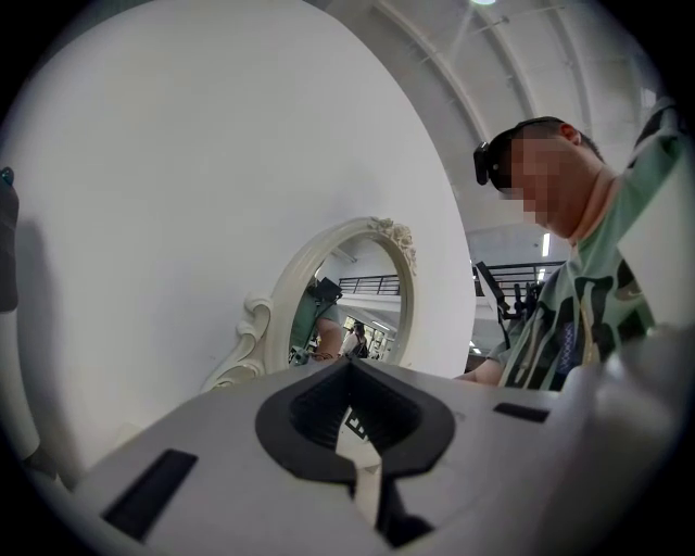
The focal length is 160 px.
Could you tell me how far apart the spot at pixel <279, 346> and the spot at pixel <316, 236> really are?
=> 27.6 centimeters
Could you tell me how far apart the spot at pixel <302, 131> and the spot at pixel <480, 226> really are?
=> 655.4 centimeters
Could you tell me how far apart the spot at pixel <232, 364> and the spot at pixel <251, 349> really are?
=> 4.9 centimeters
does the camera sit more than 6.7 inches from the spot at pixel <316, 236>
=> Yes
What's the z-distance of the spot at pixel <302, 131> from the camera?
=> 39.2 centimeters
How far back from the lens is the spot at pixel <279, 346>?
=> 30.7 centimeters
